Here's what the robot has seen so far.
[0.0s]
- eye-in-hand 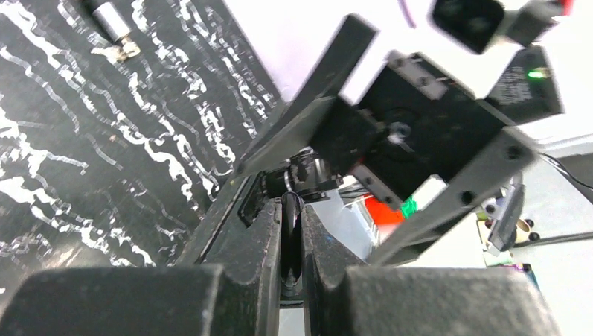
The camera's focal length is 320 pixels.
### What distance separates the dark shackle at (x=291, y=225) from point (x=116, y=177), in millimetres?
Estimated: 331 millimeters.

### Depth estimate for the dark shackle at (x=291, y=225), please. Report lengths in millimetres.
It's 117 millimeters away.

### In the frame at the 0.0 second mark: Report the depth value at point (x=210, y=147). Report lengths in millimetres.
518 millimeters, roughly.

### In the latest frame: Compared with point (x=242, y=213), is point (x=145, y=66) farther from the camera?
No

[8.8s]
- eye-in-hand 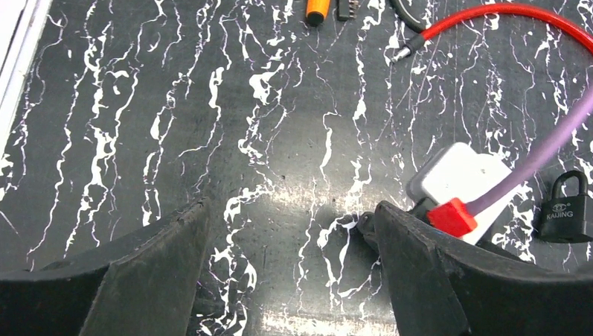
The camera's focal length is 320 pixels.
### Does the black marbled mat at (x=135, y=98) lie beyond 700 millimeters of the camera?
No

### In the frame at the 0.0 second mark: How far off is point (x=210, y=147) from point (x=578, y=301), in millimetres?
Just about 2752 millimeters.

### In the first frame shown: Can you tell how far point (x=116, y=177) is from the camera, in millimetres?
Somewhere near 375 millimeters.

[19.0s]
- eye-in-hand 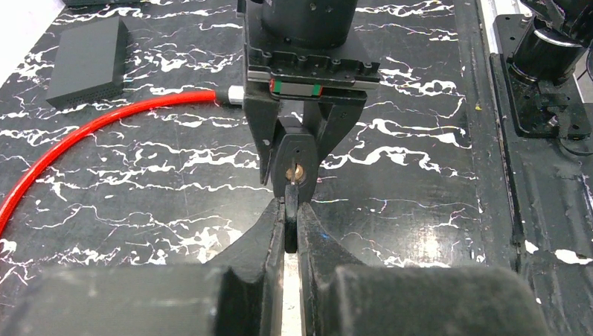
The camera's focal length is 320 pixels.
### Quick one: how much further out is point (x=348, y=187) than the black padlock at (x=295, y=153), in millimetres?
Approximately 144 millimeters.

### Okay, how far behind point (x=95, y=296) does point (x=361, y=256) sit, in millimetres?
By about 278 millimeters.

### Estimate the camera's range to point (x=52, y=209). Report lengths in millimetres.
It's roughly 384 millimeters from the lens.

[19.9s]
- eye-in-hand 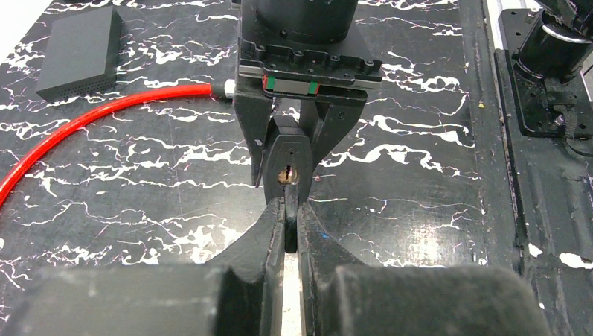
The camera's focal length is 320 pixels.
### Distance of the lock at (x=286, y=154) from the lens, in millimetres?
The lock at (x=286, y=154) sits about 190 millimeters away.

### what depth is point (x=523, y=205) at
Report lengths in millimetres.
309 millimeters, roughly.

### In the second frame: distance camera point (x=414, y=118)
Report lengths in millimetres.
It's about 406 millimeters away.

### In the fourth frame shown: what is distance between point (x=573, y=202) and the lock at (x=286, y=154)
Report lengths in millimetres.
Around 296 millimeters, point to point.

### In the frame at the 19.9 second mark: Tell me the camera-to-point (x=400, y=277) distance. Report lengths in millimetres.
About 33 millimeters from the camera.

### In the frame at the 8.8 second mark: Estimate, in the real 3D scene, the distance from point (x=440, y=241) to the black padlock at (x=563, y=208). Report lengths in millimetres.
About 395 millimeters.

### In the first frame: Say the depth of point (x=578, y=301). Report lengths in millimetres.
I'd estimate 2130 millimeters.

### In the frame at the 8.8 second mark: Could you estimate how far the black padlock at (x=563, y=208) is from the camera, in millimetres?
Looks like 376 millimeters.

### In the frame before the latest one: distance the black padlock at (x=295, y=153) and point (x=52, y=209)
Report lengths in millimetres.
Roughly 350 millimeters.

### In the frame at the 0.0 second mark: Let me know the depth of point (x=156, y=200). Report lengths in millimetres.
Around 412 millimeters.

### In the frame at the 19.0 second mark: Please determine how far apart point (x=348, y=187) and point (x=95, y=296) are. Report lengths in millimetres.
326 millimeters

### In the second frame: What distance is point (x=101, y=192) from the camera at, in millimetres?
The depth is 342 millimeters.

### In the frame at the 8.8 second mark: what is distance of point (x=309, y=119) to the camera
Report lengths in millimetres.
388 millimeters from the camera.

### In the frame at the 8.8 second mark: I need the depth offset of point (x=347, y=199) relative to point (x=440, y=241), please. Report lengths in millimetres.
281 millimeters behind.

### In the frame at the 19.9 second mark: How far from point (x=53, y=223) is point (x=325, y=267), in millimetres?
~402 millimeters

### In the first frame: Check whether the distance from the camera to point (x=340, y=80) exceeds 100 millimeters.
Yes

